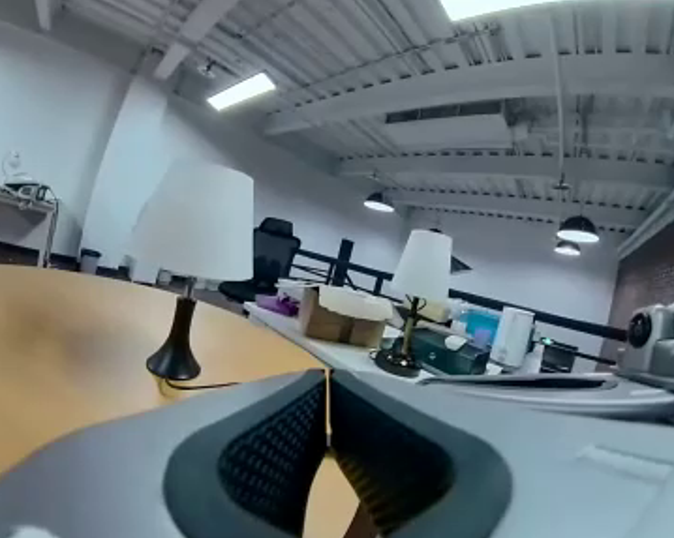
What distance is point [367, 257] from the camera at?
About 5247 mm
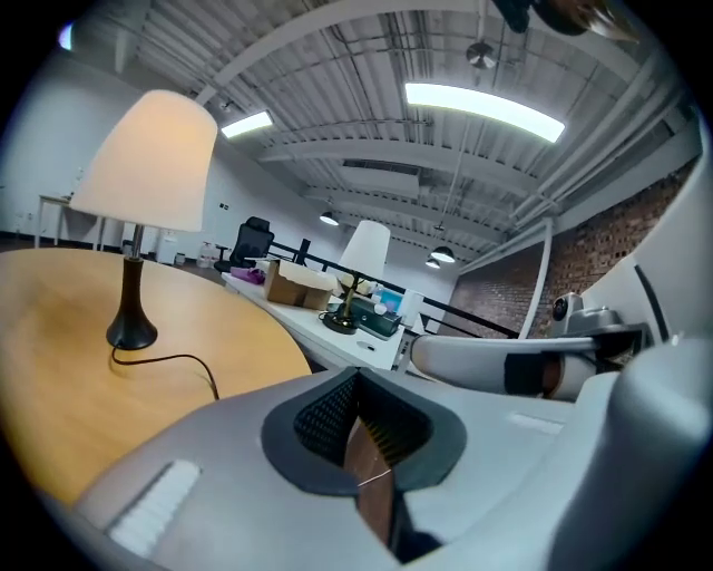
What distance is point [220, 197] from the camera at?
About 2698 mm
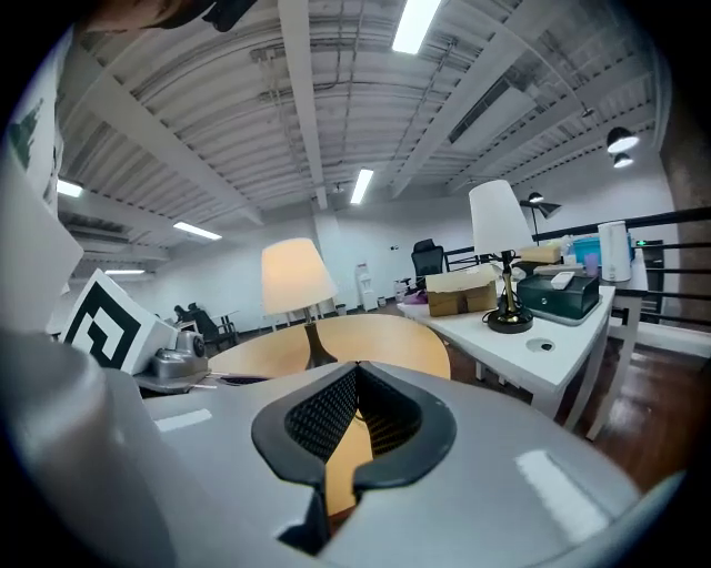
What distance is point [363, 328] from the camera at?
About 710 mm
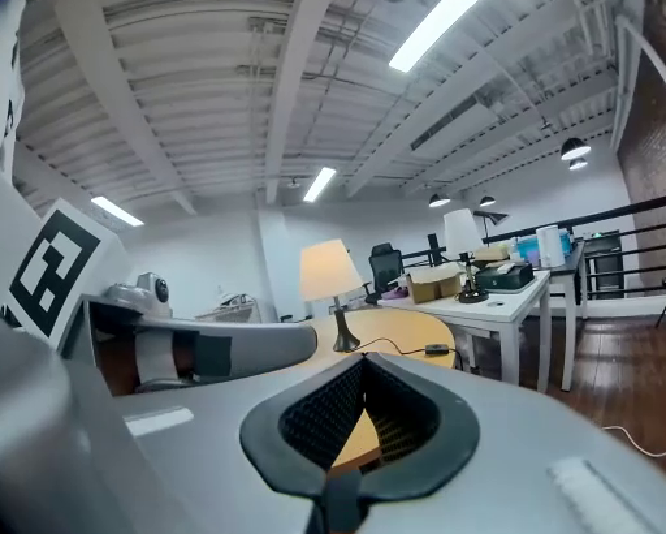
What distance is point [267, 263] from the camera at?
About 3948 mm
